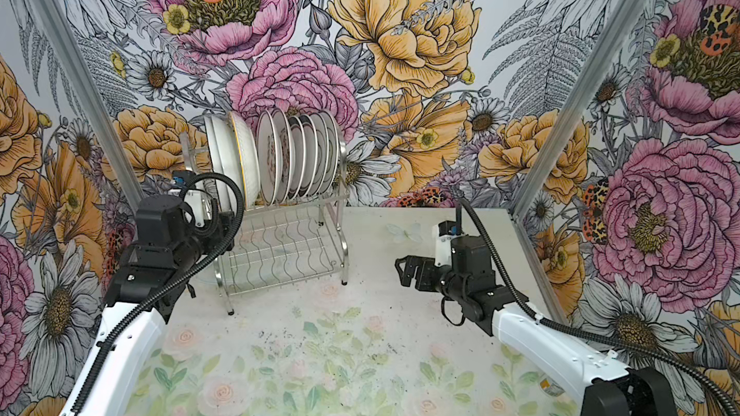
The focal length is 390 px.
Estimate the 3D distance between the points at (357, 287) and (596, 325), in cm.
57.8
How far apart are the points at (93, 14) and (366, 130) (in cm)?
67.7
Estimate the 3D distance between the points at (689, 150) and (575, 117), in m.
0.323
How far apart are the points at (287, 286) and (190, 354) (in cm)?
28.3
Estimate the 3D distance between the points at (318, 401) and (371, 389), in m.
0.122
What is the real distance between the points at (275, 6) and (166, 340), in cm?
79.9
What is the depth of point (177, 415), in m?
0.846
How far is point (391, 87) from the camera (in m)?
0.972
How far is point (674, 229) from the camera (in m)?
0.739
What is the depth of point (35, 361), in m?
0.797
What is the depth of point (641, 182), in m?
0.811
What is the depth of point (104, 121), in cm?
100.5
